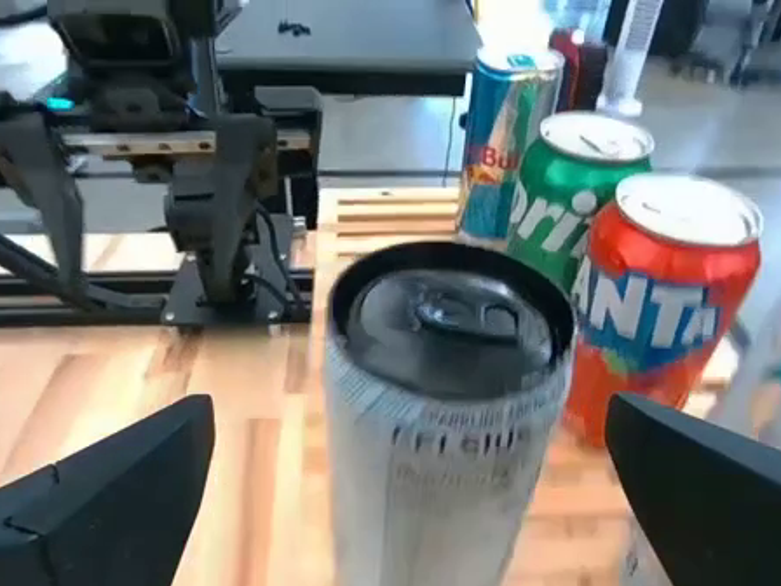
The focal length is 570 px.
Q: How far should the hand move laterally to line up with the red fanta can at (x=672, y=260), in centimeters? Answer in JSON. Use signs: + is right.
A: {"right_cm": 10.5}
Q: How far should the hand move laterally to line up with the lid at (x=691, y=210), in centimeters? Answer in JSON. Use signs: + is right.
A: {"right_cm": 11.9}
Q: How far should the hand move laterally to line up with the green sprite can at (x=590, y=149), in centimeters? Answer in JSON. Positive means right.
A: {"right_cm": 9.7}
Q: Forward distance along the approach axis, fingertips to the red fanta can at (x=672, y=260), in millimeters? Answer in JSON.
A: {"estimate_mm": 108}
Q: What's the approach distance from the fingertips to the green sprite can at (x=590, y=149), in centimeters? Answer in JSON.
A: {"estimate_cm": 18.1}
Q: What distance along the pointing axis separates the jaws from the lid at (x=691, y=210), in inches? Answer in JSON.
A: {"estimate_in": 5.0}
